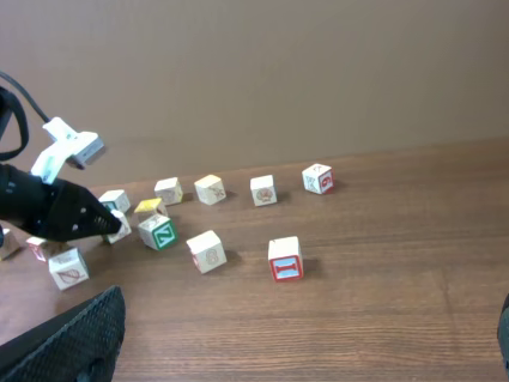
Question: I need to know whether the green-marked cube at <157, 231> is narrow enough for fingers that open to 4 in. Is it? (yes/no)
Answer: Yes.

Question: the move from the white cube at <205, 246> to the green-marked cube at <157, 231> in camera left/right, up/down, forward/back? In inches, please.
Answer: Left by 2.9 in, up by 0.2 in and forward by 2.2 in.

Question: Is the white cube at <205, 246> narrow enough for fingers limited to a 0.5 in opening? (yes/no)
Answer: No.

